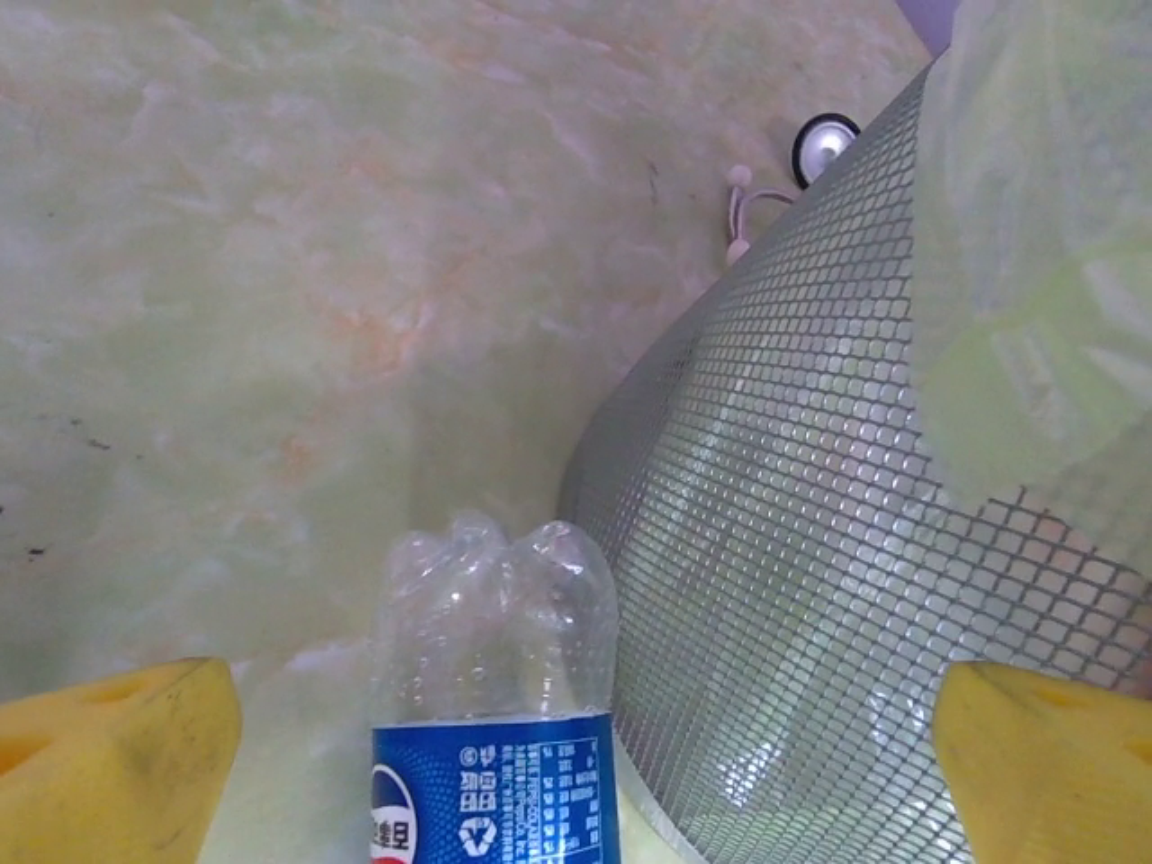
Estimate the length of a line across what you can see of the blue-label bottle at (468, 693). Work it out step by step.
True size ≈ 5.4 cm
Endpoints: (375, 693), (611, 693)
Size in pixels = 611 - 375 = 236 px
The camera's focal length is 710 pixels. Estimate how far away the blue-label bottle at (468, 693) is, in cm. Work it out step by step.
Distance = focal length · true size / size in pixels = 710 · 5.4 / 236 = 16.2 cm
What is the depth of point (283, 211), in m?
0.238
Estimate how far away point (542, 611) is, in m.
0.165
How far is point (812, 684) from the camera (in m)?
0.145
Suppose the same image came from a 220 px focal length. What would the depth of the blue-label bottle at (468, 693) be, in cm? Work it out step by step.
Distance = focal length · true size / size in pixels = 220 · 5.4 / 236 = 5.0 cm
